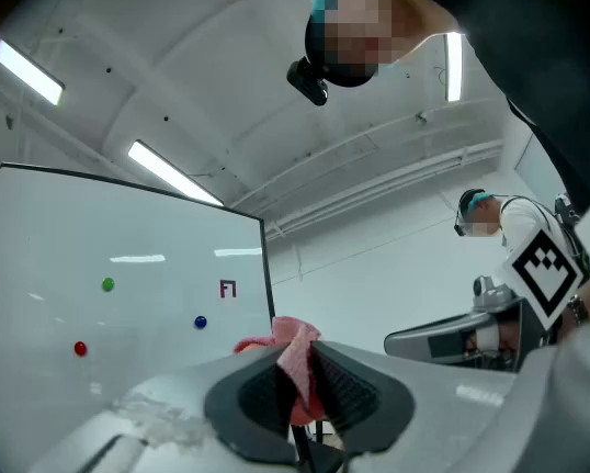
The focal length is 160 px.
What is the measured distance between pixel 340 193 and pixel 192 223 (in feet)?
6.34

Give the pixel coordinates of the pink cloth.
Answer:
[294,340]

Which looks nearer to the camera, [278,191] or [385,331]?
[385,331]

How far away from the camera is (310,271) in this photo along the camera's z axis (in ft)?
7.87

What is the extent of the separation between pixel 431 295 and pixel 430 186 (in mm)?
1605

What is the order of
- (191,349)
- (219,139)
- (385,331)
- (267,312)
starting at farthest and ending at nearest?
(219,139) > (385,331) > (267,312) > (191,349)

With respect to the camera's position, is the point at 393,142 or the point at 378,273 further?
the point at 393,142

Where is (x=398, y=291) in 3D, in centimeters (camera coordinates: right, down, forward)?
(128.9, 65.7, 177.1)

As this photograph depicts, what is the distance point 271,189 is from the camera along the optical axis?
2774mm

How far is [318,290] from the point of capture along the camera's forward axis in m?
2.23

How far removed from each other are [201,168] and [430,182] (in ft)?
11.53

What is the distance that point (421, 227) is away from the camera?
191.2 centimetres

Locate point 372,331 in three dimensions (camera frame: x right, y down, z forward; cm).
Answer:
(95.7, 116.1, 171.6)

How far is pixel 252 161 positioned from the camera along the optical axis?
2567mm

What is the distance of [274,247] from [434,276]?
2.45m

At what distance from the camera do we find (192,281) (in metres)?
0.40

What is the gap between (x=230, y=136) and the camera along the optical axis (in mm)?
2152

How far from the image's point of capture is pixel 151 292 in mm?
323
